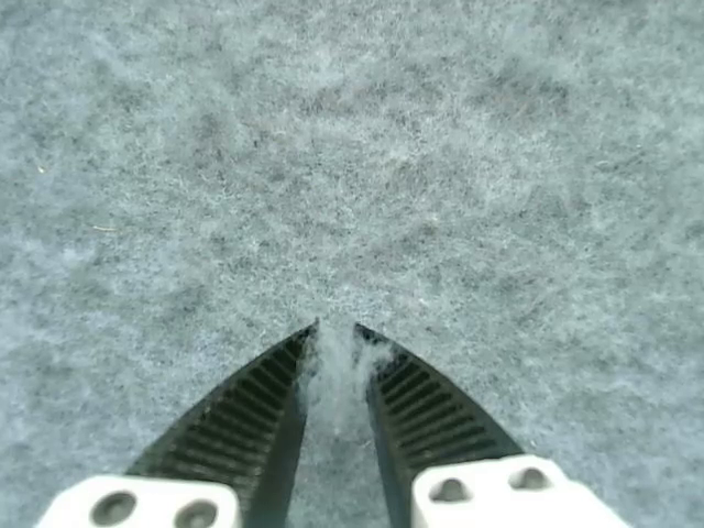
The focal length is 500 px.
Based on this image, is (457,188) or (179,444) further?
(457,188)

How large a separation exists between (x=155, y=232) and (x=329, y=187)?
5.2 cm

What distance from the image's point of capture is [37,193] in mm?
145

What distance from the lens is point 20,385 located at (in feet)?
0.459

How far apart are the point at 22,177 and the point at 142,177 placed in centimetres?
3.5

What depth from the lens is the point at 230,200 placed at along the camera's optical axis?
0.144 meters

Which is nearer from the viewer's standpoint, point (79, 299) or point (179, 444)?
point (179, 444)

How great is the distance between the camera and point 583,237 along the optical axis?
14.2 cm

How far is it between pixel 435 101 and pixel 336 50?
0.033 m

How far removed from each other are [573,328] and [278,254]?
0.281 feet

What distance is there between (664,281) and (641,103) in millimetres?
52

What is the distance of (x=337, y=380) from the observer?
0.432 ft

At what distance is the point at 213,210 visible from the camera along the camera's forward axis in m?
0.144

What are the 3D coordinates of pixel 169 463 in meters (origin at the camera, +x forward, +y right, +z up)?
(0.082, -0.030, -0.033)

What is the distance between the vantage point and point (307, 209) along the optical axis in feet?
0.472

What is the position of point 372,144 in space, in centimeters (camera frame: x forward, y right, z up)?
(14.5, 0.6, 3.5)

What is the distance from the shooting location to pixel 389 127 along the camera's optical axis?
0.146 metres

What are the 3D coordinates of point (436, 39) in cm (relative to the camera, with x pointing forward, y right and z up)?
(14.8, 2.5, 6.6)

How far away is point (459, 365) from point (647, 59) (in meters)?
0.106

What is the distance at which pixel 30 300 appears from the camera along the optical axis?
0.466ft

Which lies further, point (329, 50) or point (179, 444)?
point (329, 50)
